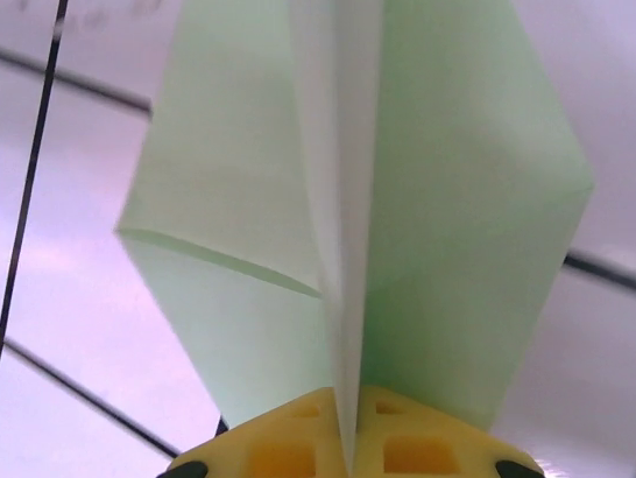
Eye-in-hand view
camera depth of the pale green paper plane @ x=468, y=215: 3.9 inches
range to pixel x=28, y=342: 6.8 inches
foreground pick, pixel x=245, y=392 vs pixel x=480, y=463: Pixel x=480, y=463
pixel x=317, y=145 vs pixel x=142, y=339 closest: Pixel x=317, y=145
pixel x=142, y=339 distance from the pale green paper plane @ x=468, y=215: 4.3 inches
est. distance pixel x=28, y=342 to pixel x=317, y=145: 5.4 inches
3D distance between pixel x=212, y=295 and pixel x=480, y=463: 2.9 inches
